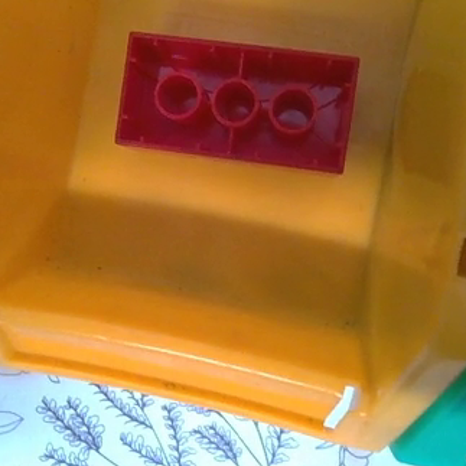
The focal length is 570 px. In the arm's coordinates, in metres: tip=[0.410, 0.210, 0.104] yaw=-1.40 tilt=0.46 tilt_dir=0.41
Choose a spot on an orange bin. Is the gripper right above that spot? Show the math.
Orange bin: pixel (191, 309)
Spot straight below the gripper: (250, 369)
Error right in the picture ≈ -0.017 m
Error up in the picture ≈ 0.013 m
Picture right, in the arm's axes = (cos(yaw), sin(yaw)) = (cos(-1.40), sin(-1.40)) = (0.170, -0.985)
Picture up, in the arm's axes = (-sin(yaw), cos(yaw)) = (0.985, 0.170)
Move = error right × picture right + error up × picture up = -0.017 × (0.170, -0.985) + 0.013 × (0.985, 0.170) = (0.010, 0.019) m
New position = tip + move = (0.410, 0.210) + (0.010, 0.019) = (0.420, 0.229) m
Distance to move = √(0.010² + 0.019²) = 0.021 m
Lined up (within 0.02 m)? 0.021 ≥ 0.02, so no
